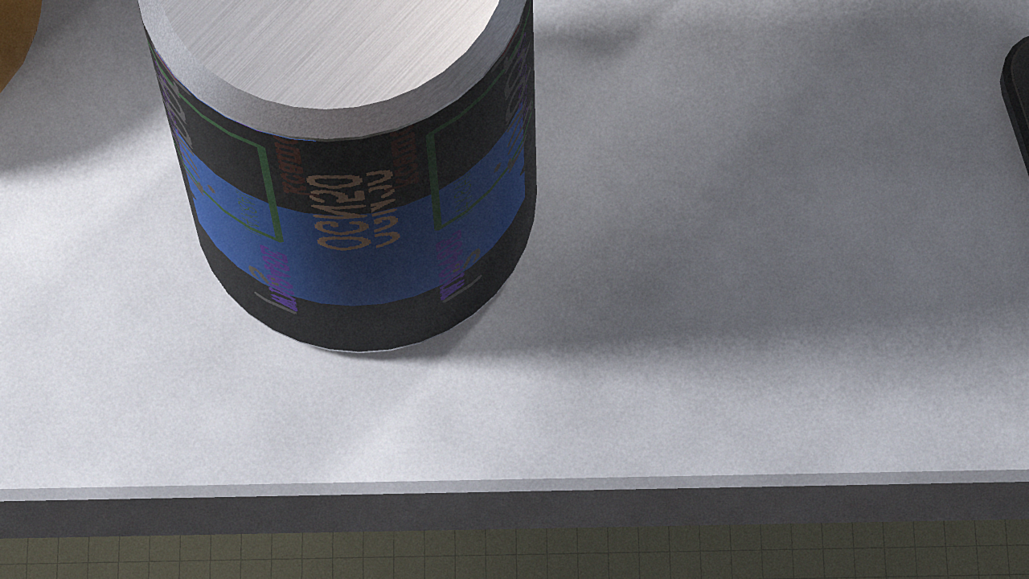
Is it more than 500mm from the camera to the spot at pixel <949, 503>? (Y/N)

Y

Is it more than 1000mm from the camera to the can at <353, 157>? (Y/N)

N

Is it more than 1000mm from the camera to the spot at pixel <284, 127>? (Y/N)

N

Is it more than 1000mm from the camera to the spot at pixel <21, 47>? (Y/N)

N

